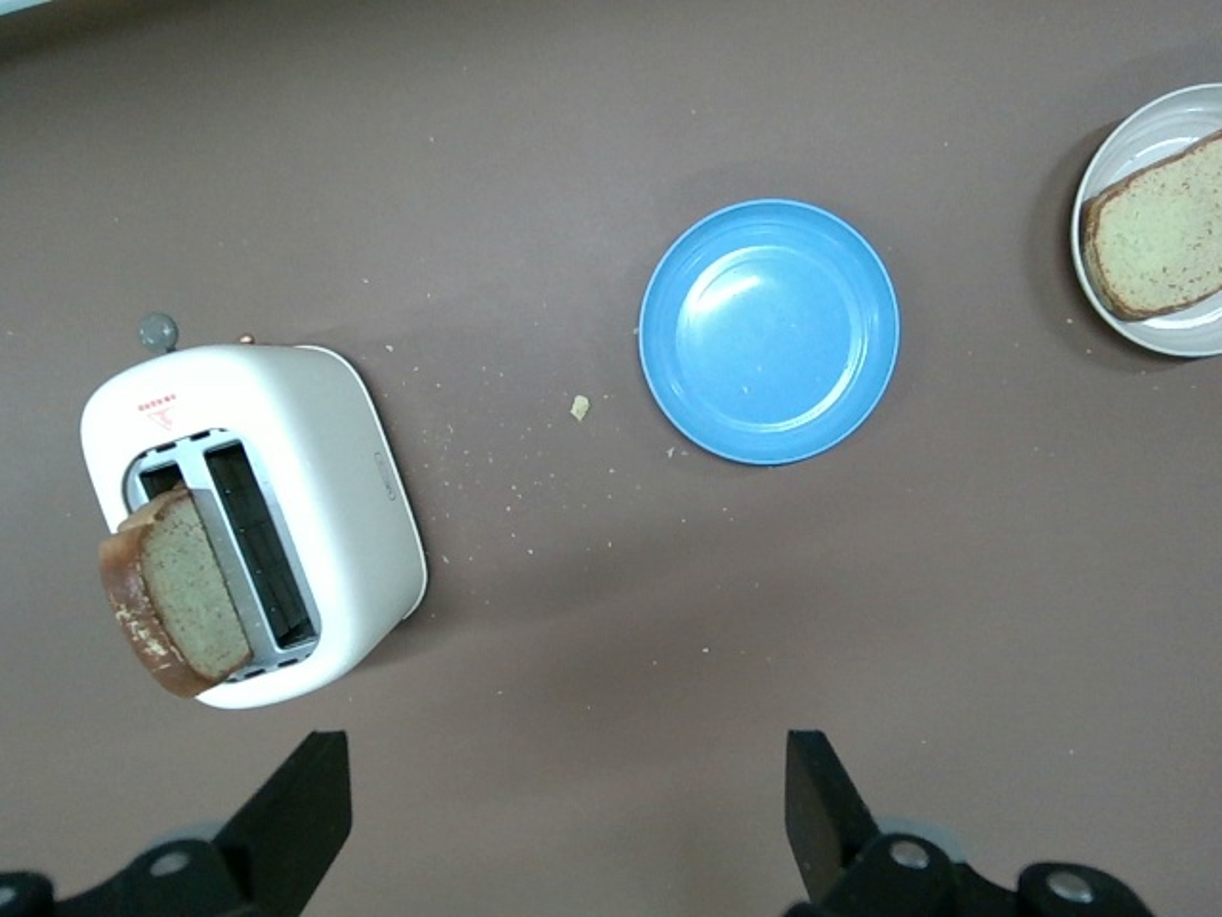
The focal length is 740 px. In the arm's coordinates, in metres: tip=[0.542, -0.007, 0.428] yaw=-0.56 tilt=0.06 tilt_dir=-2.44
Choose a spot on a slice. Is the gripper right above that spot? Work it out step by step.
Slice: pixel (163, 577)
Going straight down, the gripper lands at: (614, 464)
Gap right in the image ≈ -0.234 m
Gap up in the image ≈ -0.024 m
Image right, in the arm's axes = (cos(yaw), sin(yaw)) = (cos(-0.56), sin(-0.56)) = (0.847, -0.531)
Image up, in the arm's axes = (-sin(yaw), cos(yaw)) = (0.531, 0.847)
Move = gap right × image right + gap up × image up = -0.234 × (0.847, -0.531) + (-0.024) × (0.531, 0.847) = (-0.211, 0.104) m
New position = tip + move = (0.542, -0.007) + (-0.211, 0.104) = (0.331, 0.097) m
Distance to move = √((-0.211)² + 0.104²) = 0.235 m
Lined up (within 0.02 m)? 0.235 ≥ 0.02, so no
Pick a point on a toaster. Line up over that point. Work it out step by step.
Toaster: pixel (270, 428)
Going straight down, the gripper lands at: (614, 464)
Gap right in the image ≈ -0.198 m
Gap up in the image ≈ 0.048 m
Image right, in the arm's axes = (cos(yaw), sin(yaw)) = (cos(-0.56), sin(-0.56)) = (0.847, -0.531)
Image up, in the arm's axes = (-sin(yaw), cos(yaw)) = (0.531, 0.847)
Move = gap right × image right + gap up × image up = -0.198 × (0.847, -0.531) + 0.048 × (0.531, 0.847) = (-0.142, 0.146) m
New position = tip + move = (0.542, -0.007) + (-0.142, 0.146) = (0.400, 0.139) m
Distance to move = √((-0.142)² + 0.146²) = 0.204 m
Lined up already (within 0.02 m)? 0.204 ≥ 0.02, so no
